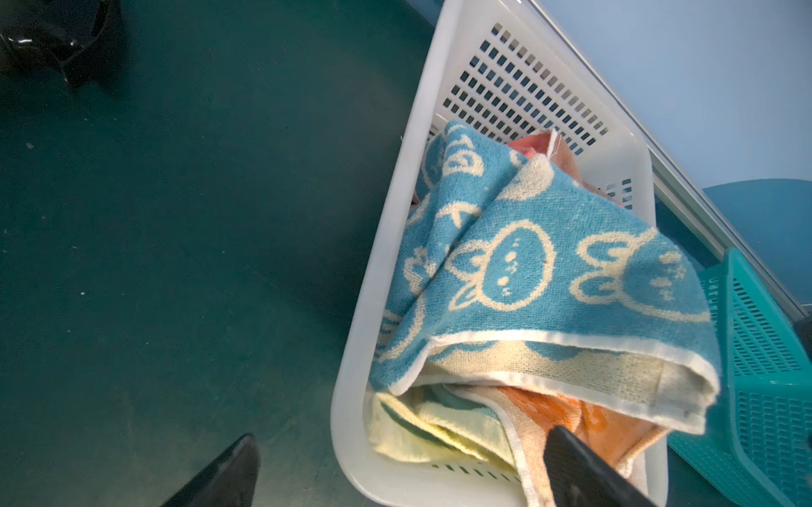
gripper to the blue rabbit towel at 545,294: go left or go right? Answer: Should be right.
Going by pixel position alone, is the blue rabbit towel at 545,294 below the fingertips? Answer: No.
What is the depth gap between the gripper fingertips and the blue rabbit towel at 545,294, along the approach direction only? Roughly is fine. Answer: Looks like 0.08 m.
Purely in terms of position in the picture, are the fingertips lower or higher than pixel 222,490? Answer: The fingertips are higher in the picture.
